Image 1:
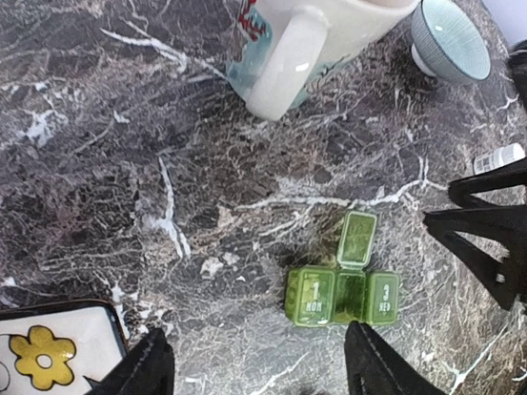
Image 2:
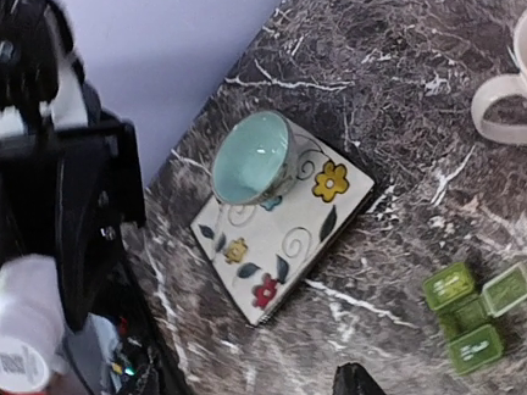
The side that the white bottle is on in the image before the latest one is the right.
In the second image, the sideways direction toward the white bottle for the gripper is left.
